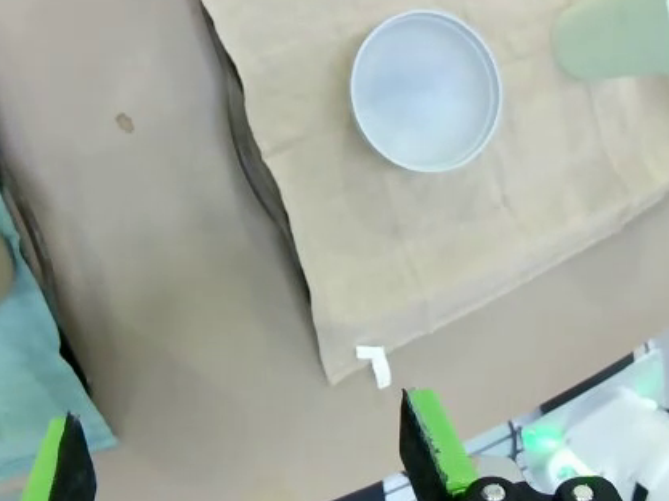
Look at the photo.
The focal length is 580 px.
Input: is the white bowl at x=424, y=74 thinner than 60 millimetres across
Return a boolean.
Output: False
